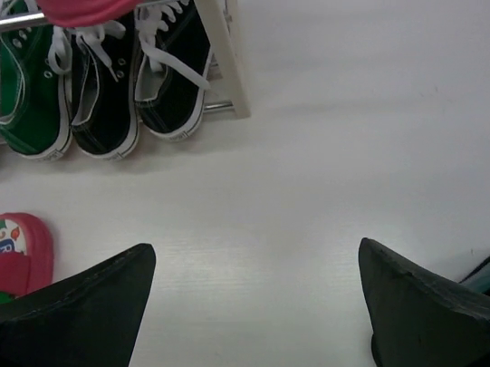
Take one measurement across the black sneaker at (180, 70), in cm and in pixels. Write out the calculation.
Physical size: about 6.9 cm
Edge pixels: (139, 70), (206, 71)
Size in pixels = sqrt((206 - 139)^2 + (71 - 70)^2) = 67 px
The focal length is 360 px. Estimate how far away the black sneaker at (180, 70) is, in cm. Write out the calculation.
Depth = focal length * physical size / size in pixels = 360 * 6.9 / 67 = 37.1 cm
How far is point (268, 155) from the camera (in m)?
0.420
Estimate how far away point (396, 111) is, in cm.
41.9
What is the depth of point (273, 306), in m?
0.378
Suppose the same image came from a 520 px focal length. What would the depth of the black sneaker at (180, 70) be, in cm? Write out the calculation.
Depth = focal length * physical size / size in pixels = 520 * 6.9 / 67 = 53.6 cm
